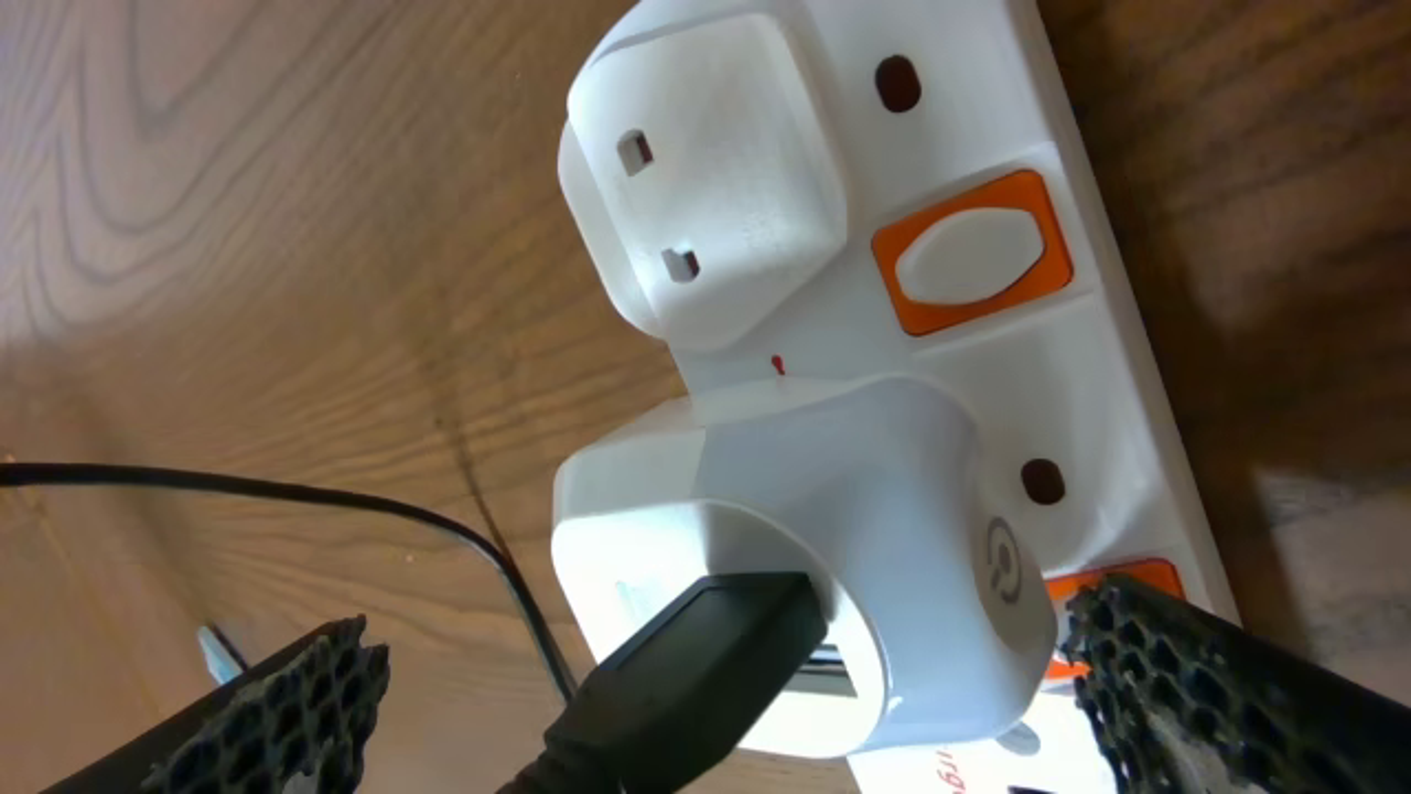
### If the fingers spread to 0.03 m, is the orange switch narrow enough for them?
Yep.

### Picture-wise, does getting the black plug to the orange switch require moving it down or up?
Up.

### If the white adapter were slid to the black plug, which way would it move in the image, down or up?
Down.

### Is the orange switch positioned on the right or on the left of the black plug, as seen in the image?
Right.

